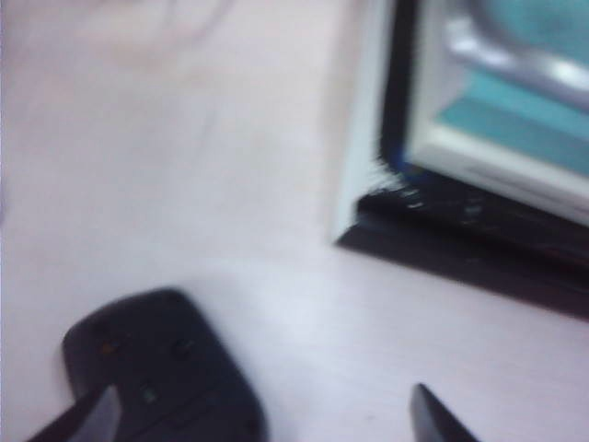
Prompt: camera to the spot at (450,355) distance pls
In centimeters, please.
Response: 24 cm

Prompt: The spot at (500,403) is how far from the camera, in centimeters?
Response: 23 cm

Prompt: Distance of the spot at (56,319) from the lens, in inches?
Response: 7 in

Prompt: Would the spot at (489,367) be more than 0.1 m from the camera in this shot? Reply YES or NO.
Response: YES

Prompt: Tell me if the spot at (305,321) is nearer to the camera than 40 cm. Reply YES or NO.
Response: YES

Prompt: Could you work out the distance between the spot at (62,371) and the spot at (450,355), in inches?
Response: 8 in

